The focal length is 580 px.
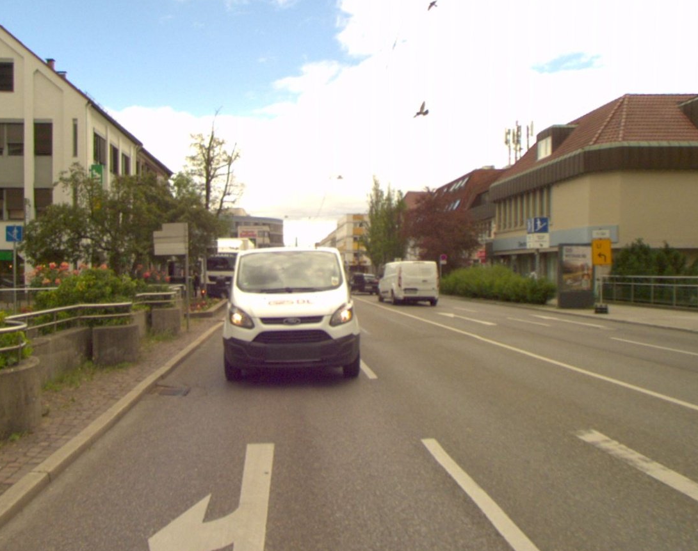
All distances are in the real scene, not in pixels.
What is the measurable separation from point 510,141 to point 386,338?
74.5m

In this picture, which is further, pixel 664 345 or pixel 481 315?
pixel 481 315

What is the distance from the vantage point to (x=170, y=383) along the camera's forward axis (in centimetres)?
871

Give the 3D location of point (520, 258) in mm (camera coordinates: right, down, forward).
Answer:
(12154, -1193, 44393)

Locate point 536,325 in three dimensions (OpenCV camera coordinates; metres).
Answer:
(5.47, 1.50, 18.27)

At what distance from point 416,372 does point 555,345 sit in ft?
15.5

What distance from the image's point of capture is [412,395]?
7921mm

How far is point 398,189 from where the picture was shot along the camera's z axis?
7711 cm

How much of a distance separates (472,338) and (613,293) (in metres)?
18.5

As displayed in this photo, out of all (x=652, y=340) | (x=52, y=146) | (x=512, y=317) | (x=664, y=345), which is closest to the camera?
(x=664, y=345)

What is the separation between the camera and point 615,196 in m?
32.5

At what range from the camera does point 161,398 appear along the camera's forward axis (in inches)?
304

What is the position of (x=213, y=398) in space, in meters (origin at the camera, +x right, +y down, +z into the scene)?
(-1.88, 1.68, 7.75)

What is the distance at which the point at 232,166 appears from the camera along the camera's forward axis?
5021 centimetres

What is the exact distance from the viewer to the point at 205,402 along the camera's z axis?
7.53 metres

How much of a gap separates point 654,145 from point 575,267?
40.1 feet

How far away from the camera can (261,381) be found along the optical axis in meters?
7.91

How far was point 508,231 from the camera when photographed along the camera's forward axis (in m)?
44.4

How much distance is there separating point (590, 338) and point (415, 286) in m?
10.5

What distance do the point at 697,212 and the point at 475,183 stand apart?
39.1 m

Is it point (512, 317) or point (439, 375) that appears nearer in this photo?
point (439, 375)

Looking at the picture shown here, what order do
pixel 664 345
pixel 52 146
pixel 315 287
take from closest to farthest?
pixel 315 287 < pixel 664 345 < pixel 52 146
